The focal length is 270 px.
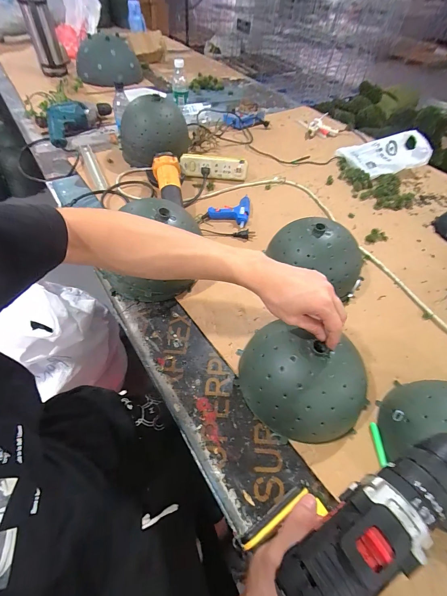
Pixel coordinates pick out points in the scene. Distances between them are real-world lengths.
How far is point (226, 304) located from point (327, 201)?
20.93 inches

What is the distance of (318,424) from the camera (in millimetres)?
386

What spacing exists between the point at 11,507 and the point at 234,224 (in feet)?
2.163

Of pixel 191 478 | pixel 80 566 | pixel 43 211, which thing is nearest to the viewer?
pixel 43 211

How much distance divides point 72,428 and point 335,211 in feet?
2.704

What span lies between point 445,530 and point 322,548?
30.3cm

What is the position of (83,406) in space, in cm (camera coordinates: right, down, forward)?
(-23.0, 17.8, 45.1)

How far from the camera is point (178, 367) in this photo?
0.482 m

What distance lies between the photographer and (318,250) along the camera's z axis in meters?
0.526

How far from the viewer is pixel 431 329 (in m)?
0.565

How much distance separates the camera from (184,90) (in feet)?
3.546

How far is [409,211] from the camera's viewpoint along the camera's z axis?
2.723 ft

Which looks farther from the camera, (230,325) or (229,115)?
(229,115)

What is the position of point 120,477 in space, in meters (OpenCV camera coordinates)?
(-0.157, 0.274, 0.419)

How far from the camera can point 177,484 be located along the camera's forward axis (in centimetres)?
46.7

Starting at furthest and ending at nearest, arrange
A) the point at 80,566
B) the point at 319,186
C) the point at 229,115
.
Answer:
1. the point at 229,115
2. the point at 319,186
3. the point at 80,566

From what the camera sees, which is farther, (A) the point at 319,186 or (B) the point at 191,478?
(A) the point at 319,186

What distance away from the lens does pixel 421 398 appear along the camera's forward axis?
0.411m

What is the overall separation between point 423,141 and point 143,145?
93.8 cm

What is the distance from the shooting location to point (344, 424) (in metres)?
0.398

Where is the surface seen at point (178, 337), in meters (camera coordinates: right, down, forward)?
(-0.084, 0.074, 0.518)

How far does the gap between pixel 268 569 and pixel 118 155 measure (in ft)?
3.497

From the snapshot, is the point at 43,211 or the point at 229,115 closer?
the point at 43,211
